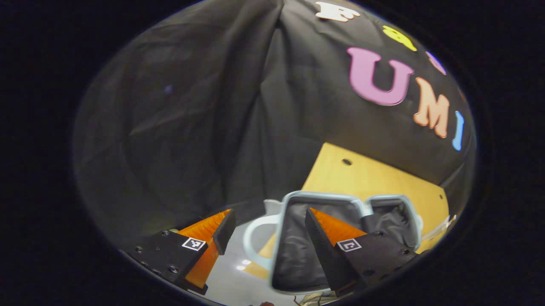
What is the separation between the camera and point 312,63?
0.488m

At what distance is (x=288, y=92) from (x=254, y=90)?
0.577 ft

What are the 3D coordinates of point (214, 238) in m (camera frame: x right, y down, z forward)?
(-0.044, 0.070, 0.078)

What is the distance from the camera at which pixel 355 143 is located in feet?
2.045

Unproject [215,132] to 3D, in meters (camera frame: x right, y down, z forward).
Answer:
(-0.244, -0.115, 0.532)

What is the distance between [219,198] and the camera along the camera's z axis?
0.711m

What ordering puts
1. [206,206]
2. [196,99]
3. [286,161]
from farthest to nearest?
[286,161] > [206,206] > [196,99]

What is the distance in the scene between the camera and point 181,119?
1.227 ft

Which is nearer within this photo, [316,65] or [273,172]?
[316,65]

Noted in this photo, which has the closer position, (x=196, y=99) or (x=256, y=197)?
(x=196, y=99)

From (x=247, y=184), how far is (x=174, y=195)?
0.481m

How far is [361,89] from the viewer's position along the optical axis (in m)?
0.457

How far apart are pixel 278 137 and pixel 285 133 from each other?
0.046 metres

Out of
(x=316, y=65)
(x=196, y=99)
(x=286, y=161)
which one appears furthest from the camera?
(x=286, y=161)

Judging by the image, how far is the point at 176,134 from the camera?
1.255 ft

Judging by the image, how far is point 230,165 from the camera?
696mm

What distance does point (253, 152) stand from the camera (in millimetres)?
795

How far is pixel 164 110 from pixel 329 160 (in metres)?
0.690

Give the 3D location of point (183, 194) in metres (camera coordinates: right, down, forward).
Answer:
(-0.407, 0.198, 0.504)

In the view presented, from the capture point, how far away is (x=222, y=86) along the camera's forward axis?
1.460 feet

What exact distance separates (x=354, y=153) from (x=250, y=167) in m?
0.619

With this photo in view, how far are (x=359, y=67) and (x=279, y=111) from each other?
500 mm
